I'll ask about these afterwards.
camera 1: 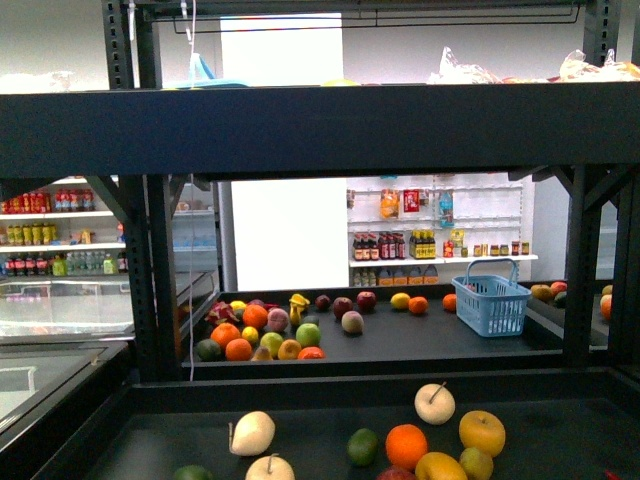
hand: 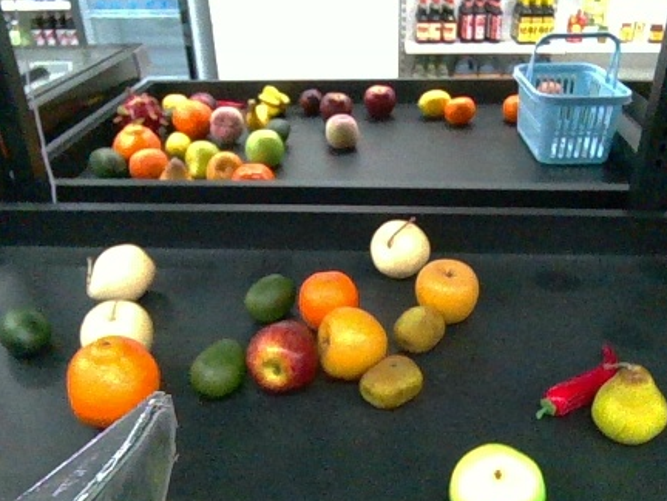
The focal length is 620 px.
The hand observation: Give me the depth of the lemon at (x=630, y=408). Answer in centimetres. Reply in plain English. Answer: About 59.1 cm from the camera.
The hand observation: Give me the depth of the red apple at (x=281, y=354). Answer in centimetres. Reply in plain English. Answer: About 68.0 cm.
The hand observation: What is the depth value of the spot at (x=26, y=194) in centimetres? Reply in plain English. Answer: It's about 107.0 cm away.
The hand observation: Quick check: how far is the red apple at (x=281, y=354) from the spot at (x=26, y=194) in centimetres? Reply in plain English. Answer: Looks like 63.9 cm.
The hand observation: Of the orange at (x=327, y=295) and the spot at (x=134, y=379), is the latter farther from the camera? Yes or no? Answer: No.
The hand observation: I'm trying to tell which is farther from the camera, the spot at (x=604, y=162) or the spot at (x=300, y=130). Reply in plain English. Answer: The spot at (x=300, y=130) is deeper.
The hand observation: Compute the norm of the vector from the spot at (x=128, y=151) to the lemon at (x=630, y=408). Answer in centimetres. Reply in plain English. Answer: Estimated: 108.4 cm.
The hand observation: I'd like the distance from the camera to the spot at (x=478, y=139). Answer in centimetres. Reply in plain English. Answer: 146.5 cm from the camera.
